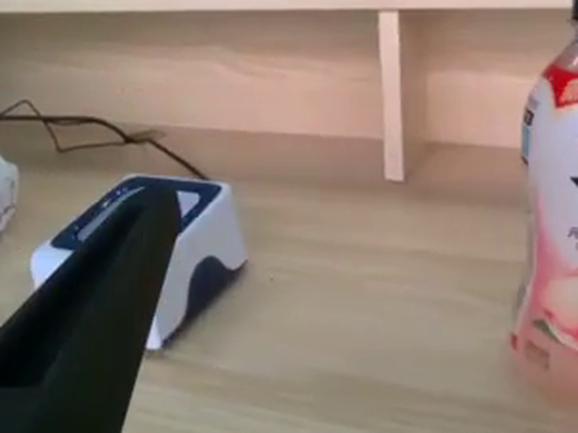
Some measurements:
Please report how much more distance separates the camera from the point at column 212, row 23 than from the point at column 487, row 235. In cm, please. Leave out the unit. 24.1
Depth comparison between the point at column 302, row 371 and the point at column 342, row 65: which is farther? point at column 342, row 65
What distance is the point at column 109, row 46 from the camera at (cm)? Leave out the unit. 76.0
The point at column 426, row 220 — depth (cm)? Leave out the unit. 46.5
